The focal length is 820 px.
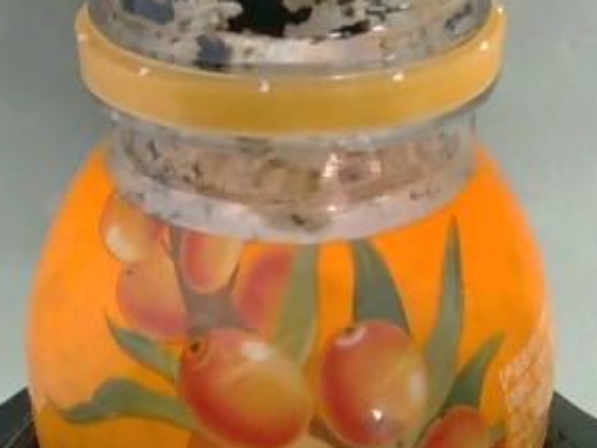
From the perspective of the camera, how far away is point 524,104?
155mm

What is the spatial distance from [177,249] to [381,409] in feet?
0.07

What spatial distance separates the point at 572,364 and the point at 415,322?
13.9 cm

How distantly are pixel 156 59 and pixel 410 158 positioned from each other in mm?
23

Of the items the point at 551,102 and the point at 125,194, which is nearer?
the point at 125,194

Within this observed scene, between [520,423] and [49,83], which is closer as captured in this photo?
[520,423]

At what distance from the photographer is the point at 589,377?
0.651ft

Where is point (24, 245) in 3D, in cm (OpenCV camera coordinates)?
(-6.0, 0.5, 17.7)

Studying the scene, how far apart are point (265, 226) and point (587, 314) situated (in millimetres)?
136

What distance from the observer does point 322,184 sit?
7.0 cm

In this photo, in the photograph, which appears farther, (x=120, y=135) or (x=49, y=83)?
(x=49, y=83)

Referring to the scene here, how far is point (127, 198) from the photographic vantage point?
0.08 m

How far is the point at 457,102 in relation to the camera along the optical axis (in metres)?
0.07

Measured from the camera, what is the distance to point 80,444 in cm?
7.9

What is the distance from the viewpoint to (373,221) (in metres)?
0.07

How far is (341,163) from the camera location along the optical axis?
0.229ft

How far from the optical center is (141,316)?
73 mm

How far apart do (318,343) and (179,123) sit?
0.02m

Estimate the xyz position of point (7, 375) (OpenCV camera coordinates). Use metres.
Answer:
(-0.073, 0.038, 0.202)

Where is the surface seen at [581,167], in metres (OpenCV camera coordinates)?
(0.056, -0.011, 0.163)
